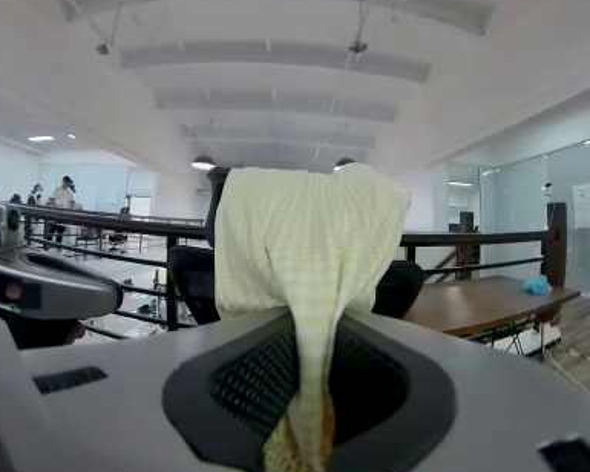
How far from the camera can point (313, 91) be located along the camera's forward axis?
3.731 metres

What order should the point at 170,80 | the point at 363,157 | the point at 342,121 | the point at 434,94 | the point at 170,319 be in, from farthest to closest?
the point at 363,157, the point at 342,121, the point at 170,80, the point at 434,94, the point at 170,319

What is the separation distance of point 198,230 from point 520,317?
5.122ft

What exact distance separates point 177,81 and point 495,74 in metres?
5.125

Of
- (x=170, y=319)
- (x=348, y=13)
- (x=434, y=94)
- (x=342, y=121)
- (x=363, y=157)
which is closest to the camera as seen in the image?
(x=170, y=319)

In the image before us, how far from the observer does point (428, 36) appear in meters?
2.039

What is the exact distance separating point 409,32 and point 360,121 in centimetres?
243.6

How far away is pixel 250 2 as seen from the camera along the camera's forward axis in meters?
1.943

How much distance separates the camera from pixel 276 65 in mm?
3134

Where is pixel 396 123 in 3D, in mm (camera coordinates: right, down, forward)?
(2269, -2499, 4492)

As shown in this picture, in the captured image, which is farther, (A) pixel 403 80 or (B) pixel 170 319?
(A) pixel 403 80

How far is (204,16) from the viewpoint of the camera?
84.78 inches

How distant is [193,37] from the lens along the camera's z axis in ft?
8.370

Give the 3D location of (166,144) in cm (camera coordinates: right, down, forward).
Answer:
(-329.2, -217.1, 521.0)

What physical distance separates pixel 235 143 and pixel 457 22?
535.2 cm

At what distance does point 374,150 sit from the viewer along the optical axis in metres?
5.493

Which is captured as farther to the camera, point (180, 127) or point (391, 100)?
point (180, 127)

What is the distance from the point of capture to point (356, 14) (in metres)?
1.978

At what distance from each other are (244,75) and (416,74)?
9.741 feet

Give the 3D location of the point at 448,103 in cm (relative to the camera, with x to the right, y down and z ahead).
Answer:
(232.3, -195.6, 269.0)

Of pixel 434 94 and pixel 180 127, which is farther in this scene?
pixel 180 127

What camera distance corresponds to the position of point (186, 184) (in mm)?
6300

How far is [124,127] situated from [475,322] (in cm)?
590.5
